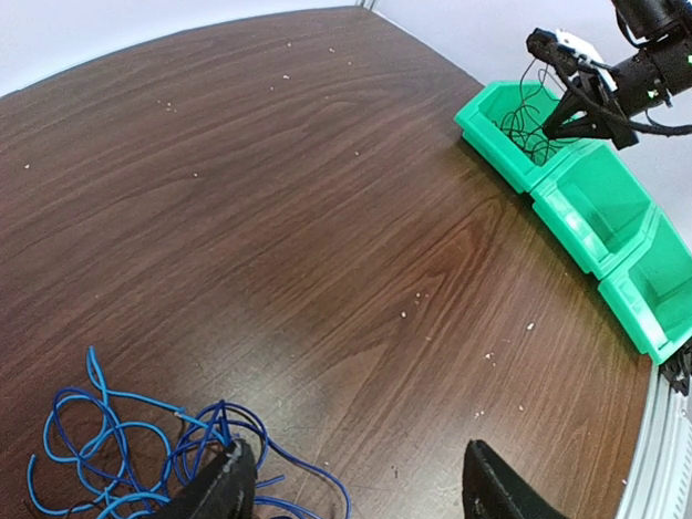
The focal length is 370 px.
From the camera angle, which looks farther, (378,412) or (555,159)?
(555,159)

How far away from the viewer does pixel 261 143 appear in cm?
31.2

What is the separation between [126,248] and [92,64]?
262 mm

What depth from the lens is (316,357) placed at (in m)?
0.226

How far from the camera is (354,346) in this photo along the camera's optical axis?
0.779ft

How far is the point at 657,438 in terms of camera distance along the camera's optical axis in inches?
10.58

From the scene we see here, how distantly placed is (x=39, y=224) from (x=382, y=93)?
1.252ft

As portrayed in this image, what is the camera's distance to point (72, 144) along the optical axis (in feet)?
0.825

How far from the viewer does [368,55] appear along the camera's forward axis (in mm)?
469

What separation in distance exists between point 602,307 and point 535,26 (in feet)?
1.497

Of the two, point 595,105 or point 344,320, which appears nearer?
point 344,320

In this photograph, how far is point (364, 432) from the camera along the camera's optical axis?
0.209 meters

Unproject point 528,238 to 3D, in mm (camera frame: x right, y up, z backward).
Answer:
(190, 23, -356)

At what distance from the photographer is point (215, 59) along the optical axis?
0.367 m

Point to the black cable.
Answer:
(523, 118)

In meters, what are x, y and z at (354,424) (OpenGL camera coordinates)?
(0.005, -0.099, -0.210)

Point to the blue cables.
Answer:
[221, 412]

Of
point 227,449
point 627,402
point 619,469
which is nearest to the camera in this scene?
point 227,449

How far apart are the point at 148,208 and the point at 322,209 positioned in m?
0.133
